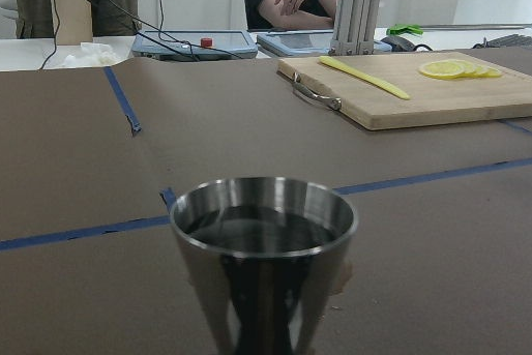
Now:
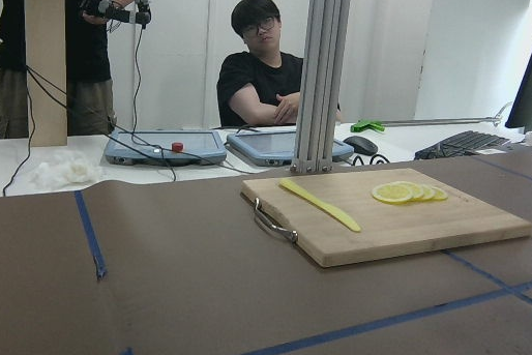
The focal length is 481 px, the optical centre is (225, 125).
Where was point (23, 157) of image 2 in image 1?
[49, 53]
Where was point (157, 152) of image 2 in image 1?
[186, 48]
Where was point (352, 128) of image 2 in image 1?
[388, 31]
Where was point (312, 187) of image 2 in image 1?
[354, 65]
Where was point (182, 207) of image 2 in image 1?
[216, 81]
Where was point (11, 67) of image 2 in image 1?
out of view
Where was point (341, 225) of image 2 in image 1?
[388, 93]
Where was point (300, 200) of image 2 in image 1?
[342, 73]
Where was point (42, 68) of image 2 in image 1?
out of view
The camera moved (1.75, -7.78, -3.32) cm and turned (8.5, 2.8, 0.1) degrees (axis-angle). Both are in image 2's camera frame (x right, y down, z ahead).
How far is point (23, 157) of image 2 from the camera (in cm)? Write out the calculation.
Match in image 1: (49, 53)
Lens distortion: small
Corrected for the turn = (49, 53) rotated by (-8.5, -2.8, -0.1) degrees = (24, 125)
Shift in y = 125 − 157 = -32 px
Pixels from centre = 125 − 125 = 0 px
Depth = (focal length × move down − pixels from centre × move ahead) ÷ shift = (481 × (-7.78) − 0 × (-3.32)) ÷ (-32) = (-3742.18 − 0) ÷ (-32) = -3742.18 ÷ (-32) = 116.9 cm
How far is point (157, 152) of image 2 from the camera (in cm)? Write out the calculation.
Match in image 1: (186, 48)
Lens distortion: small
Corrected for the turn = (186, 48) rotated by (-8.5, -2.8, -0.1) degrees = (163, 120)
Shift in y = 120 − 152 = -32 px
Pixels from centre = 120 − 125 = -5 px
Depth = (focal length × move down − pixels from centre × move ahead) ÷ shift = (481 × (-7.78) − (-5) × (-3.32)) ÷ (-32) = (-3742.18 − 16.6) ÷ (-32) = -3758.78 ÷ (-32) = 117.5 cm
